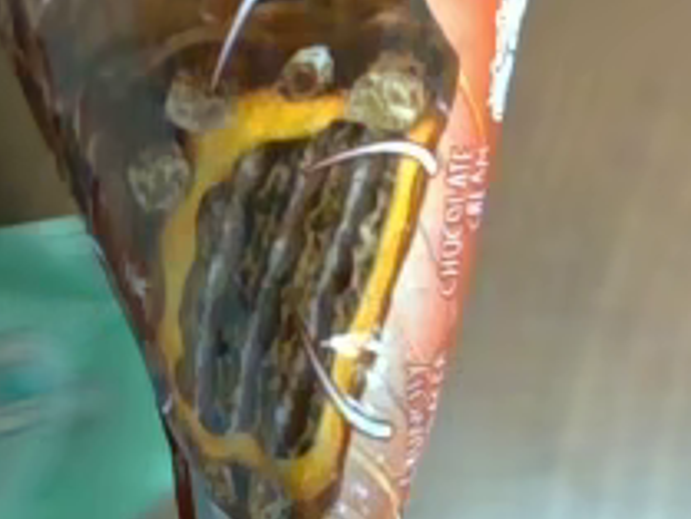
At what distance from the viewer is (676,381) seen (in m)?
0.202

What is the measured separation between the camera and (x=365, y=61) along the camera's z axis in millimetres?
68

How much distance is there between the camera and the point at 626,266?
200 mm

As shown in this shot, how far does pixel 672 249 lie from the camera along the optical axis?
0.663 ft

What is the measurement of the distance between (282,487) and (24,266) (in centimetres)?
8.7

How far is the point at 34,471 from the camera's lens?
13.8 centimetres

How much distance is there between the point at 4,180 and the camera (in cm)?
17.5

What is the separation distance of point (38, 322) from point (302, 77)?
8.3 cm

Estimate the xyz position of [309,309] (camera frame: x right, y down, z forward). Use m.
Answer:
(-0.002, 0.003, 0.067)

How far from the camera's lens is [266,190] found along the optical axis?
67 mm

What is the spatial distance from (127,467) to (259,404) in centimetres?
8.1

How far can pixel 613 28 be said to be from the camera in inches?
7.87

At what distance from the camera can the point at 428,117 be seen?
68 mm

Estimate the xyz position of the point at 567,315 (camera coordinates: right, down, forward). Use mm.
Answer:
(40, 10, 197)

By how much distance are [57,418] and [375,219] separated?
85 mm

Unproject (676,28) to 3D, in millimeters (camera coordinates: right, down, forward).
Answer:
(62, -43, 203)
